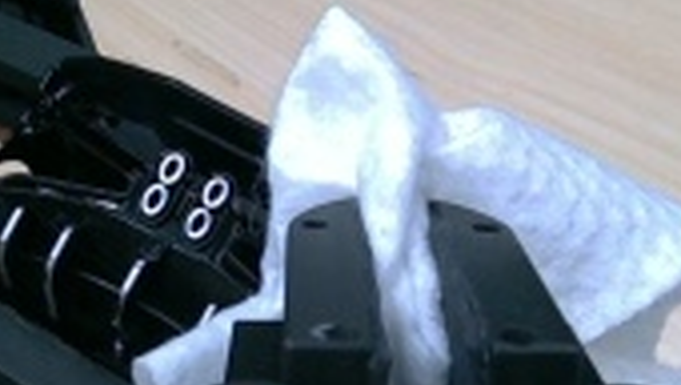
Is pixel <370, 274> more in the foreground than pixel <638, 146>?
Yep
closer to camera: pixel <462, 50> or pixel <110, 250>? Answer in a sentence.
That's pixel <110, 250>.
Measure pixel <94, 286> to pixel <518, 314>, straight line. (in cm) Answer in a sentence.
They're about 7.0 centimeters apart.
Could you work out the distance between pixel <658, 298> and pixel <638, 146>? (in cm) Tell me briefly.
~23.4 centimeters
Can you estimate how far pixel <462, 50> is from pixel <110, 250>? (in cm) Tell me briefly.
Somewhere around 28.7 centimeters.
